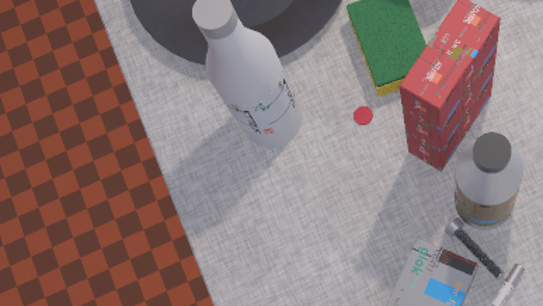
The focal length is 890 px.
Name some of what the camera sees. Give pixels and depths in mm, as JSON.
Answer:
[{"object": "bolt", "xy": [472, 246], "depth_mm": 797}, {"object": "box", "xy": [428, 296], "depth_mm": 762}]

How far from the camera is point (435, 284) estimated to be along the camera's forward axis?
0.76m

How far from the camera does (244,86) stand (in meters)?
0.74

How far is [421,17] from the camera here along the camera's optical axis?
2.919 feet

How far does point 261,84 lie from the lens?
2.444 ft

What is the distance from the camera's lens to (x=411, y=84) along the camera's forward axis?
689mm

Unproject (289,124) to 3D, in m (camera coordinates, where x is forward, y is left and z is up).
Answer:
(0.845, -0.018, 0.027)

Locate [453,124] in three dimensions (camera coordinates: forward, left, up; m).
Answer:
(0.762, -0.158, 0.025)

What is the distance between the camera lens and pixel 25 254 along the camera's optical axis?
1.71m

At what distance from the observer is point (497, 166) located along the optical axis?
26.48 inches

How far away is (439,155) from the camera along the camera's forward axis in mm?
789
